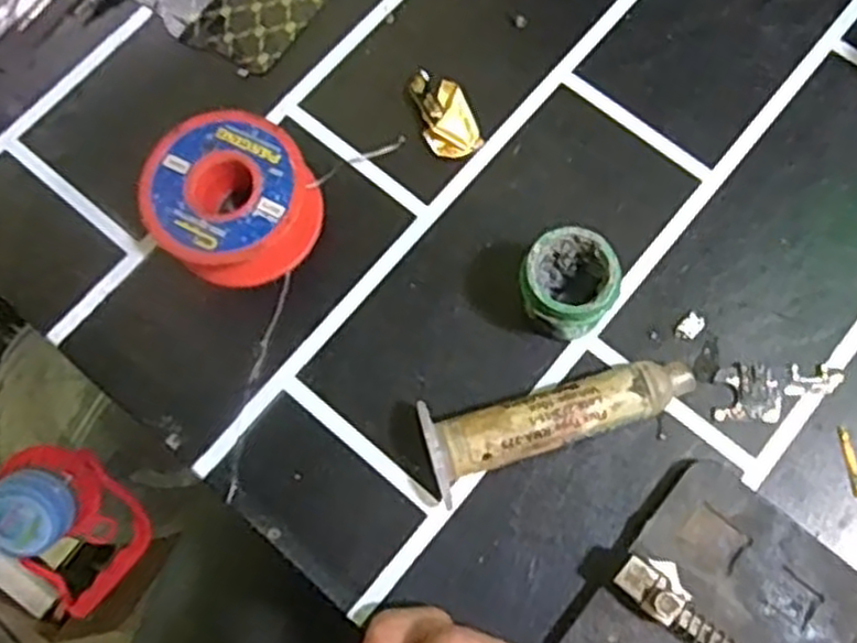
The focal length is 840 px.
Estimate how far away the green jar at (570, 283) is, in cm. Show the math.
Edges: (569, 226), (569, 342)
Real span ≈ 3.7 cm
Apparent span = 342 - 226 = 116 px
Distance from the camera = focal length × real span / apparent span = 840 × 3.7 / 116 = 26.8 cm
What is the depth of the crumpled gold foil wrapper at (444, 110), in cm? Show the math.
Edges: (423, 69), (454, 161)
Real span ≈ 3.6 cm
Apparent span = √((454 - 423)² + (161 - 69)²) = 97 px
Distance from the camera = focal length × real span / apparent span = 840 × 3.6 / 97 = 31.2 cm
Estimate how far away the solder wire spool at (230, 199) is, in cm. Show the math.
Edges: (135, 199), (323, 199)
Real span ≈ 6.4 cm
Apparent span = 323 - 135 = 188 px
Distance from the camera = focal length × real span / apparent span = 840 × 6.4 / 188 = 28.6 cm
